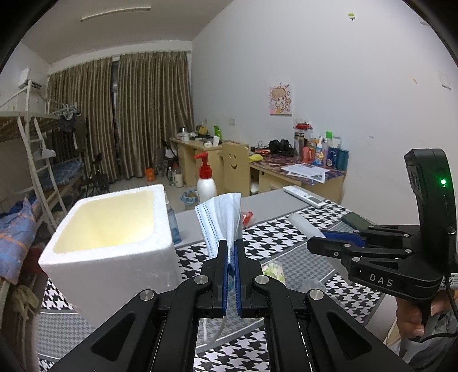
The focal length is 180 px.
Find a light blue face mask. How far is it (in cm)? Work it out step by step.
Location: (220, 215)
Edge pixels: (202, 231), (242, 229)
Span in the image = √((242 − 202)² + (231 − 229)²) = 40 px
Real span ≈ 3.3 cm
Distance = focal length × real span / span in the image = 180 × 3.3 / 40 = 14.8 cm
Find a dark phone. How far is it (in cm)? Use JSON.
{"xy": [353, 220], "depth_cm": 45.0}
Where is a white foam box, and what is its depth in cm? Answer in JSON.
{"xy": [112, 248], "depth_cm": 13.7}
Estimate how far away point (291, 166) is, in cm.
107.5
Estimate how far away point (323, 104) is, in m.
1.09
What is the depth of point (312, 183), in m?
0.81
